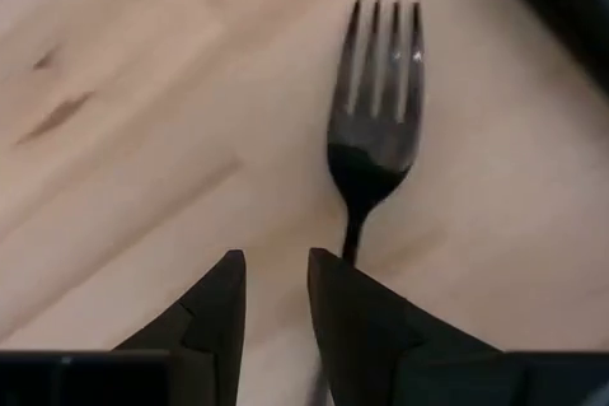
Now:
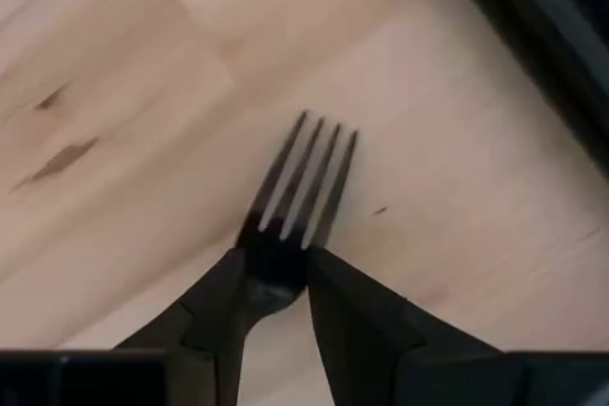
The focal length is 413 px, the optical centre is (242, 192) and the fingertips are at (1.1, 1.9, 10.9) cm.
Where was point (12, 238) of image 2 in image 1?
[10, 195]
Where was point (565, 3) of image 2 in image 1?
out of view
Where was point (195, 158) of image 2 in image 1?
[187, 106]
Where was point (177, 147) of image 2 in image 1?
[168, 96]
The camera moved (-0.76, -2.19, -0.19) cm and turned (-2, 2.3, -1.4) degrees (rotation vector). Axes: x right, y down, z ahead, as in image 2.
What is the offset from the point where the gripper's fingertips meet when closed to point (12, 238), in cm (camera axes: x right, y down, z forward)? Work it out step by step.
In image 1: (10, 195)
Lens distortion: small
With the camera's turn undone = (10, 195) rotated by (2, -2.3, 1.4) degrees = (-12, 174)
Disparity in y = 174 − 238 = -64 px
Pixels from centre = 174 − 192 = -18 px
Depth = (focal length × move down − pixels from centre × move ahead) ÷ disparity = (413 × (-2.19) − (-18) × (-0.19)) ÷ (-64) = (-904.47 − 3.42) ÷ (-64) = -907.89 ÷ (-64) = 14.2 cm
Right of the camera = (x − centre x) × depth ÷ focal length = (12 − 242) × 14.2 ÷ 413 = -7.9 cm
Down from the camera = (y − centre y) × depth ÷ focal length = (238 − 192) × 14.2 ÷ 413 = 1.6 cm
From the fingertips = (right, down, depth) − fingertips = (-7.9, 1.6, 14.2) − (1.1, 1.9, 10.9) = (-9.0, -0.3, 3.3) cm
Between the fingers? no
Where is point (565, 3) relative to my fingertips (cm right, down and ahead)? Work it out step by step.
In image 1: out of view, so can't triangulate
Estimated depth ≈ 10.7 cm
Right of the camera ≈ 8.5 cm
Down from the camera ≈ -5.0 cm
From the fingertips = (right, down, depth) − fingertips = (8.5, -5.0, 10.7) − (1.1, 1.9, 10.9) = (7.4, -6.9, -0.2) cm
Between the fingers? no
